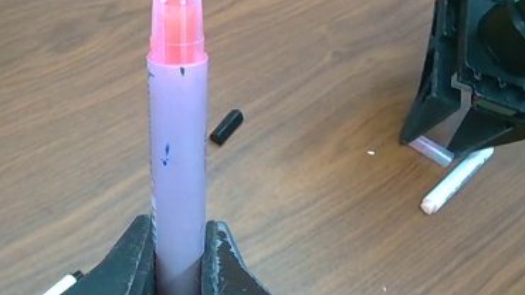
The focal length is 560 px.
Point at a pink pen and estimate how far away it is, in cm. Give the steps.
Position in the image: (178, 60)
Endpoints: (149, 139), (205, 139)
Size in pixels = 205 − 149 = 56 px
Real size ≈ 1.0 cm
Depth = focal length × real size / size in pixels = 560 × 1.0 / 56 = 10.0 cm
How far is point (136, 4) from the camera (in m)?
0.478
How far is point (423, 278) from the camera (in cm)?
41.3
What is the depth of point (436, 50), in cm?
41.0
